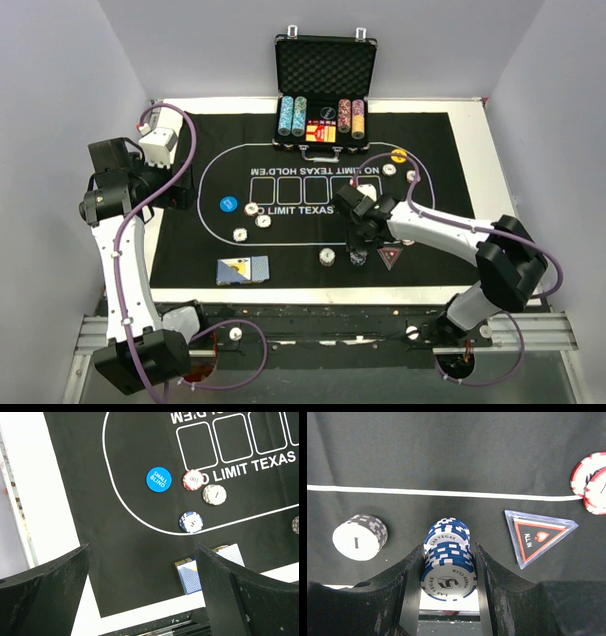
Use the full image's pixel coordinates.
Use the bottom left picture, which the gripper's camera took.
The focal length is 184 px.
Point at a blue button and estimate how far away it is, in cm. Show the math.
Position in the image: (158, 480)
Endpoints: (146, 480), (171, 480)
Apparent size = 171 − 146 = 25 px
True size ≈ 5.1 cm
Depth = focal length × true size / apparent size = 184 × 5.1 / 25 = 37.5 cm
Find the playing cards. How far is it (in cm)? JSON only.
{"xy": [187, 575], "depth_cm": 36.0}
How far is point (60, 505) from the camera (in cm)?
36.2
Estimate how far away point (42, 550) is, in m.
0.36
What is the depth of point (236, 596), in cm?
7.7
